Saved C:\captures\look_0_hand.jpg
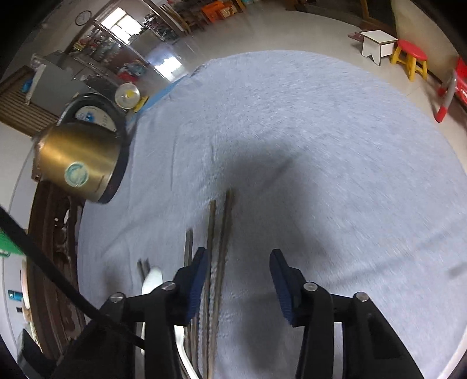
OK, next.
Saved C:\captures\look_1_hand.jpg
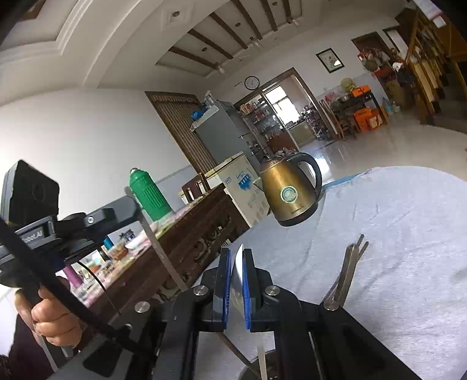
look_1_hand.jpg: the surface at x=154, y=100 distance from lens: 2628 mm.
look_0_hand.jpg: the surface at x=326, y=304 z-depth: 64 mm.
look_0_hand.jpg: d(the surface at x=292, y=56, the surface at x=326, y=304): 306 mm.
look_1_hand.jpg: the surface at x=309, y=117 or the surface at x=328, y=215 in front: The surface at x=328, y=215.
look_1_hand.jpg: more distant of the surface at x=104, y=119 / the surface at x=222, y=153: The surface at x=222, y=153.
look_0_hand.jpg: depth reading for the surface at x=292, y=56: 194 mm.
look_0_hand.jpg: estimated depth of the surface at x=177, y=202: 213 mm.
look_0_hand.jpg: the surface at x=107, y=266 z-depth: 267 mm.
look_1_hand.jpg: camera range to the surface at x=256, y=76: 4076 mm.
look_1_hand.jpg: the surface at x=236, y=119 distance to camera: 3110 mm.
